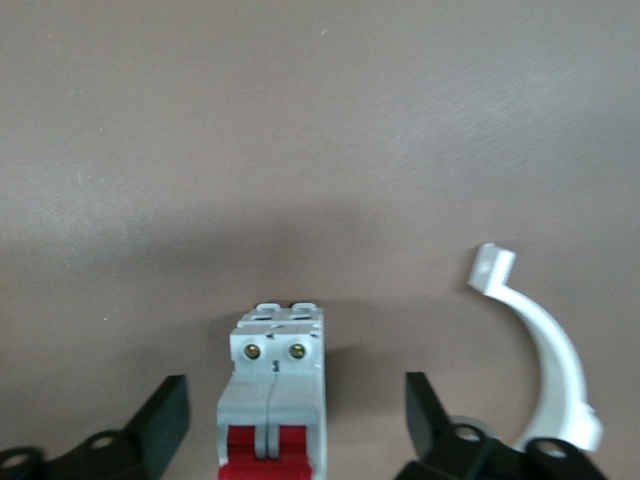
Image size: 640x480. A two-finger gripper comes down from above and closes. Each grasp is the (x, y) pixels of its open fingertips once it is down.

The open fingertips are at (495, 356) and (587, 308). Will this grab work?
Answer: Yes

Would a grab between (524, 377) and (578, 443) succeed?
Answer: No

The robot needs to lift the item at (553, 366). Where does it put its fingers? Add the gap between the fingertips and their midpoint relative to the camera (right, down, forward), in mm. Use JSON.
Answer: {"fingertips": [[508, 349], [578, 326]], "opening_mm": 34, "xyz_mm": [106, 46, 184]}

